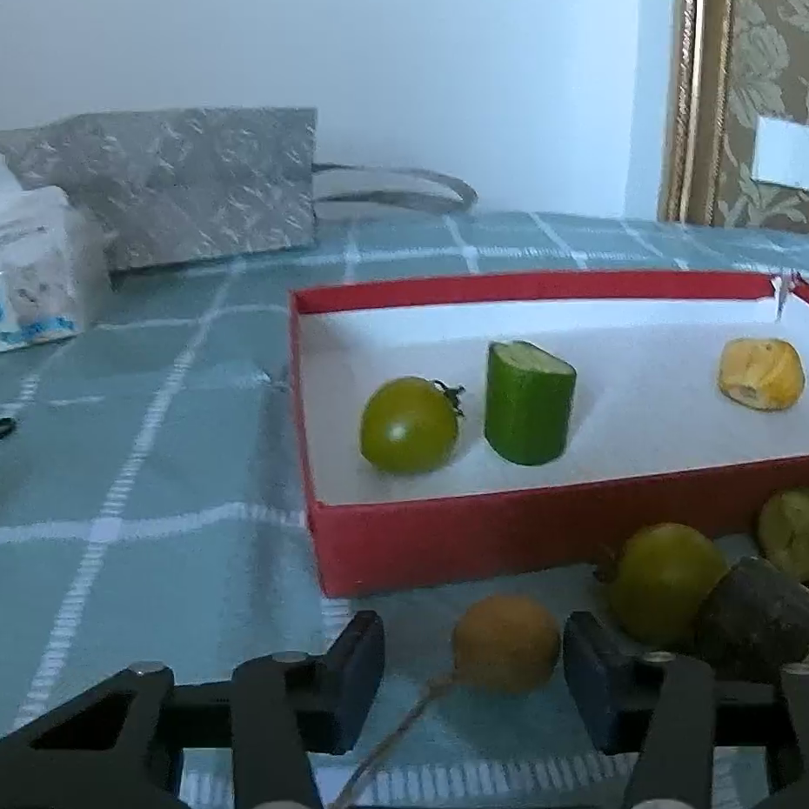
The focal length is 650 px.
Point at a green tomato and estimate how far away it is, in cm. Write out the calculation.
Location: (410, 431)
Opposite edges: (360, 422), (458, 429)
Apparent span = sqrt((458 - 360)**2 + (429 - 422)**2) = 98 px
Real span ~ 3.5 cm
Distance from the camera = focal length * real span / apparent span = 650 * 3.5 / 98 = 23.2 cm
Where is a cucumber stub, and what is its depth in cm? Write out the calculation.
Location: (531, 388)
Opposite edges: (485, 401), (571, 406)
Apparent span = sqrt((571 - 485)**2 + (406 - 401)**2) = 86 px
Real span ~ 3.2 cm
Distance from the camera = focal length * real span / apparent span = 650 * 3.2 / 86 = 24.2 cm
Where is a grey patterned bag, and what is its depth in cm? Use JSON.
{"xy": [192, 183], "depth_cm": 43.9}
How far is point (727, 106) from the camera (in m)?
0.68
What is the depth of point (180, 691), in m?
0.09
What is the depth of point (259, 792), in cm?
6.4
